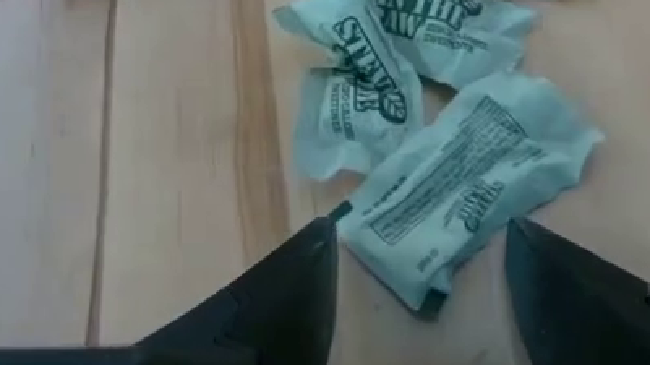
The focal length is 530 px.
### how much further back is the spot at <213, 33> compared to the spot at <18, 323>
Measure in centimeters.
about 2.4 centimetres

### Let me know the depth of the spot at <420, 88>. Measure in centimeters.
about 12.1 centimetres

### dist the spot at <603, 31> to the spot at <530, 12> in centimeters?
about 1.9 centimetres

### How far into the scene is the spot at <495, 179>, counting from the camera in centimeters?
about 11.0 centimetres

